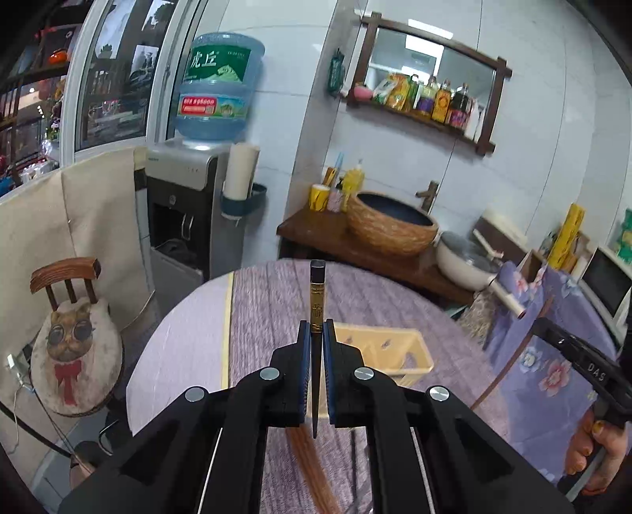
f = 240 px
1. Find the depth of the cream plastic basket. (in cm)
33.4 cm
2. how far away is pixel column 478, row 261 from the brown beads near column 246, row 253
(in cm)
brown beads not found
